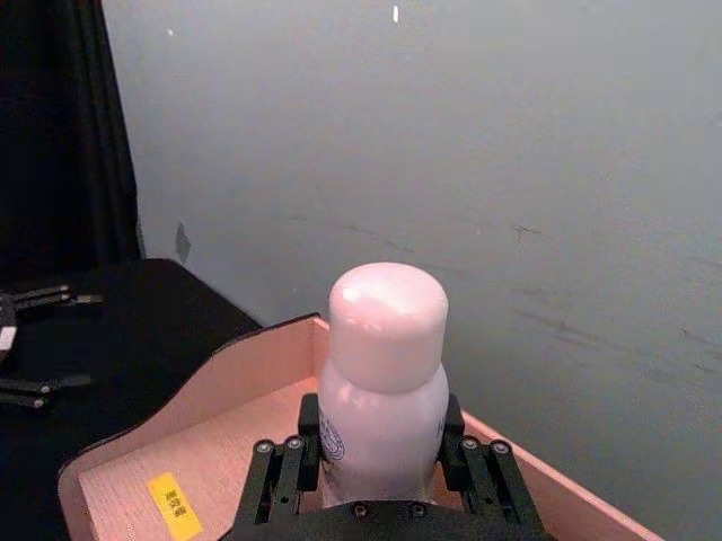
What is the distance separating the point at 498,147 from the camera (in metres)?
0.306

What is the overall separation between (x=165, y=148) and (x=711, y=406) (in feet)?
2.595

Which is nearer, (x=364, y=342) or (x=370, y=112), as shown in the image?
(x=364, y=342)

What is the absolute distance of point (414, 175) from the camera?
36.8 cm

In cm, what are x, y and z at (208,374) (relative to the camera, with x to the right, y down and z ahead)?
(-10.3, 7.2, 30.5)

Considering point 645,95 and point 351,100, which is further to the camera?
point 351,100

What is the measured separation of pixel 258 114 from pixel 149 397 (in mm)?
339

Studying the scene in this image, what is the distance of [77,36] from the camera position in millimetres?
791

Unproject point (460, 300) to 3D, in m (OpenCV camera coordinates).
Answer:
(0.084, 0.024, 0.360)

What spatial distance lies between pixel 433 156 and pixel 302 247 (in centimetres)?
21.7

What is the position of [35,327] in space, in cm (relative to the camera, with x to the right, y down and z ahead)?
(-42.7, 7.6, 58.3)

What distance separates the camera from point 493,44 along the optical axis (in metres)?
0.291

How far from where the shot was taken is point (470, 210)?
0.334m

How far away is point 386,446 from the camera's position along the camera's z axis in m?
0.126

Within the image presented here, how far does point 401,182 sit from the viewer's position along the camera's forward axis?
0.380 m

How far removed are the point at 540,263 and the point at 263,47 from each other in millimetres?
376

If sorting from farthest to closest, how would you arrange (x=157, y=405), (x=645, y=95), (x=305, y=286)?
(x=305, y=286)
(x=157, y=405)
(x=645, y=95)

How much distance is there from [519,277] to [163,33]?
64.1 centimetres

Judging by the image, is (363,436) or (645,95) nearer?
(363,436)

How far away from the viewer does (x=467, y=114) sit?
0.318 metres

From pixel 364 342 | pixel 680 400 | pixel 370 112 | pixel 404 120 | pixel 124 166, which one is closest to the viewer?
pixel 364 342

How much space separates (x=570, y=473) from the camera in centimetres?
32.1

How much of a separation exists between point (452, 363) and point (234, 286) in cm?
41.0
